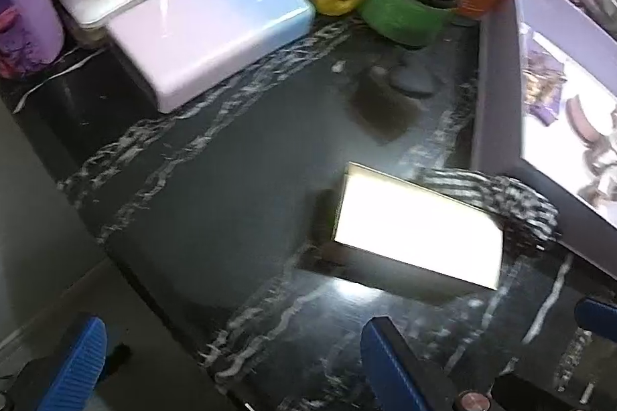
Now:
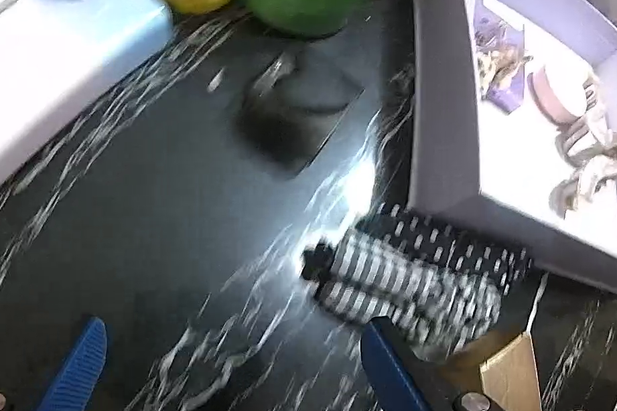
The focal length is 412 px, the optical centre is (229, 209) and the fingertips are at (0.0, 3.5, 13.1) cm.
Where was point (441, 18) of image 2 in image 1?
[501, 45]
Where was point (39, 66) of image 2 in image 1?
[217, 28]
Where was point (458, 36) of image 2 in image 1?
[512, 59]
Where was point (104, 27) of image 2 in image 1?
[264, 10]
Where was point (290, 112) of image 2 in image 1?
[394, 93]
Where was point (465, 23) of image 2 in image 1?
[518, 51]
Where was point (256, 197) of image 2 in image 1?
[362, 152]
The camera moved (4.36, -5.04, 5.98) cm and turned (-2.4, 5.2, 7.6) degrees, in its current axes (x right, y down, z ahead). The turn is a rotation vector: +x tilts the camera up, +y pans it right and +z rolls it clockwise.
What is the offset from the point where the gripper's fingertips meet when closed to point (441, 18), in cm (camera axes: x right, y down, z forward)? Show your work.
Match in image 1: (501, 45)
Lens distortion: too large to triangulate
Depth by eye ≈ 20.3 cm
Right of the camera ≈ 12.7 cm
Down from the camera ≈ -11.4 cm
From the fingertips = (right, down, depth) - fingertips = (12.7, -11.4, 20.3) - (0.0, 3.5, 13.1) = (12.7, -14.9, 7.2) cm
Between the fingers? no
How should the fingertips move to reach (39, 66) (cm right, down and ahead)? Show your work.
Match in image 1: (217, 28)
Lens distortion: too large to triangulate
Depth by eye ≈ 16.7 cm
Right of the camera ≈ -8.8 cm
Down from the camera ≈ -6.6 cm
From the fingertips = (right, down, depth) - fingertips = (-8.8, -6.6, 16.7) - (0.0, 3.5, 13.1) = (-8.8, -10.1, 3.6) cm
Between the fingers? no
